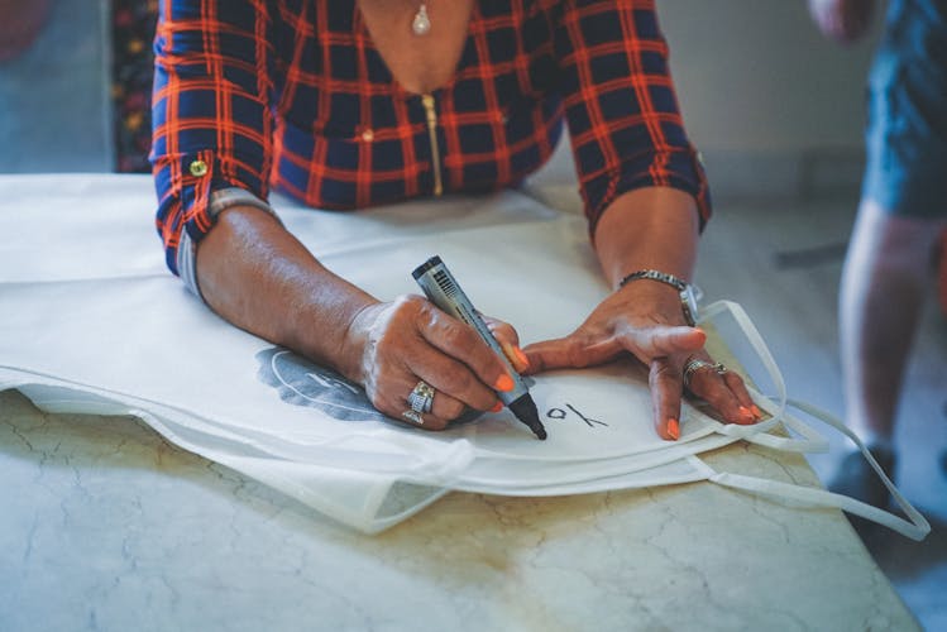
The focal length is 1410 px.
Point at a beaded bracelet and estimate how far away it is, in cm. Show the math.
Pixel: (675, 285)
Endpoints: (636, 271), (696, 306)
Apparent size = √((696 − 636)² + (306 − 271)²) = 69 px
True size ≈ 5.0 cm
Distance = focal length × true size / apparent size = 1410 × 5.0 / 69 = 102.2 cm
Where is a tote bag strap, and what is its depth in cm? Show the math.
Pixel: (826, 497)
Endpoints: (692, 456), (929, 525)
Apparent size = √((929 − 692)² + (525 − 456)²) = 247 px
True size ≈ 15.0 cm
Distance = focal length × true size / apparent size = 1410 × 15.0 / 247 = 85.6 cm
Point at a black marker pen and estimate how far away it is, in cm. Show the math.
Pixel: (467, 314)
Endpoints: (425, 262), (545, 437)
Apparent size = √((545 − 425)² + (437 − 262)²) = 212 px
True size ≈ 13.7 cm
Distance = focal length × true size / apparent size = 1410 × 13.7 / 212 = 91.1 cm
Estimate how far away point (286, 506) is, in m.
0.848
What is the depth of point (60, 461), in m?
0.881
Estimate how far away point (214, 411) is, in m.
0.897
